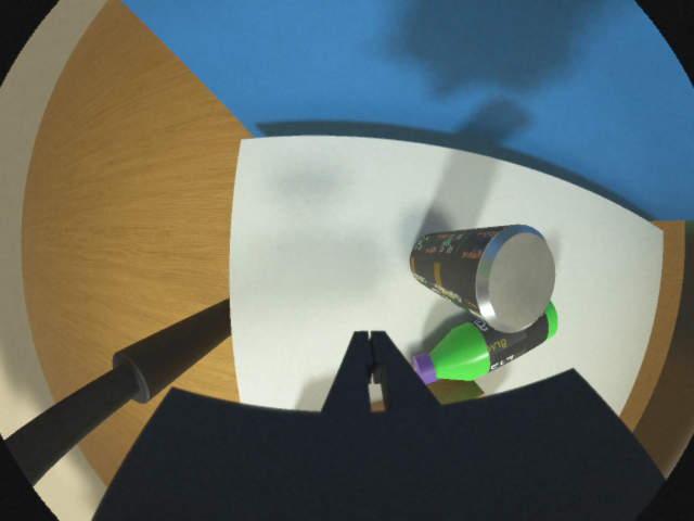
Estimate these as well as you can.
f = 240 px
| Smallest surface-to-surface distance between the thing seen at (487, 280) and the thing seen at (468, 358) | 3.8 centimeters |
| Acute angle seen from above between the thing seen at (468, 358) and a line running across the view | 17° |
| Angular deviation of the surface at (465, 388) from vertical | 0° |
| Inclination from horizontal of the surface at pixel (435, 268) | 90° |
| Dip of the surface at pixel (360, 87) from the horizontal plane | 90° |
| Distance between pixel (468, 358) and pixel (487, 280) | 12.3 centimeters |
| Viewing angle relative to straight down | 4° |
